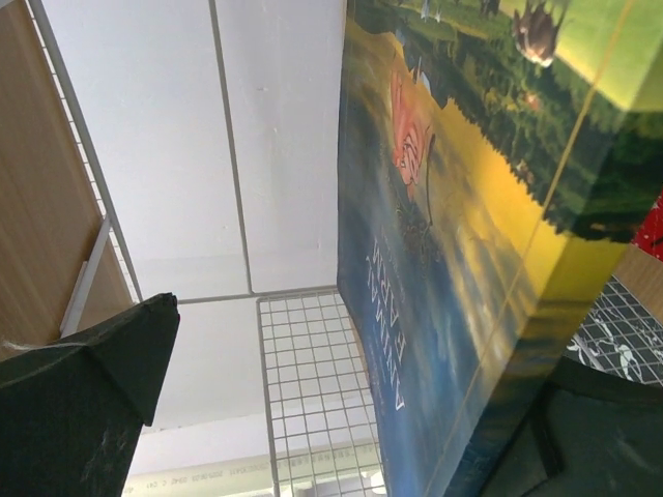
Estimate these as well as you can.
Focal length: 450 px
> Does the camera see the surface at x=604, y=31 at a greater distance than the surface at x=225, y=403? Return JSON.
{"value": false}
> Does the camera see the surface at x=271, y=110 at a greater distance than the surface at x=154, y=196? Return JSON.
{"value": true}
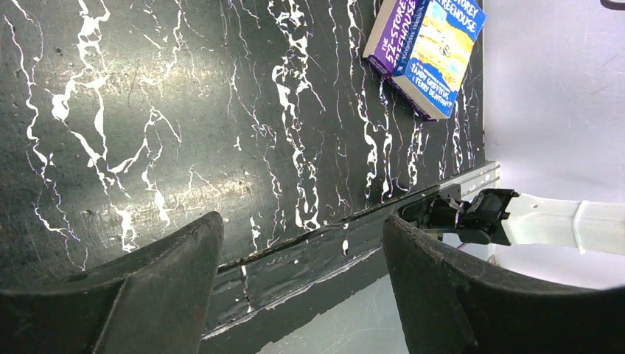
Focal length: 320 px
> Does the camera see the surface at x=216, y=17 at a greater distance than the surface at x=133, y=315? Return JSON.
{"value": true}
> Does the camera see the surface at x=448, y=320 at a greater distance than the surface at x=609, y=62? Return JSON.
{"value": false}
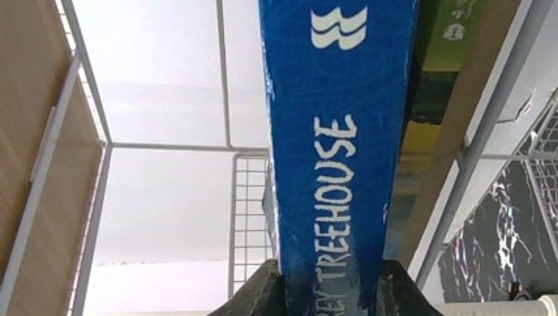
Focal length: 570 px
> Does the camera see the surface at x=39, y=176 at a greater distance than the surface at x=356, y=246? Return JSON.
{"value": true}
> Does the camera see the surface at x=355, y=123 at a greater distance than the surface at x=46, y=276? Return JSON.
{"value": false}
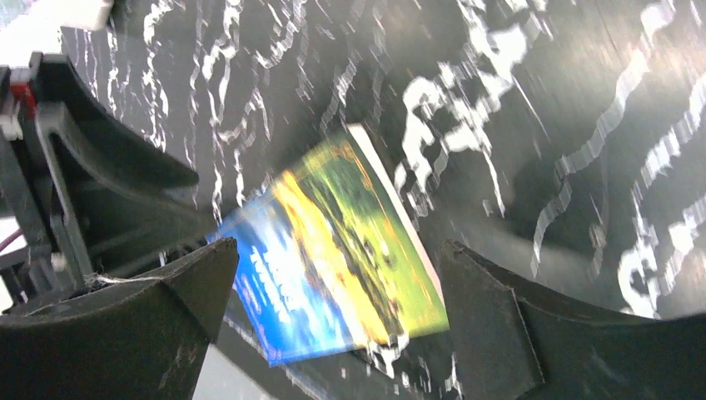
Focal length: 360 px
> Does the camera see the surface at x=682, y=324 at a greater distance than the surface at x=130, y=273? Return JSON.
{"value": false}
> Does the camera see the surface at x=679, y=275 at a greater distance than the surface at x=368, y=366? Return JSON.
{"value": false}
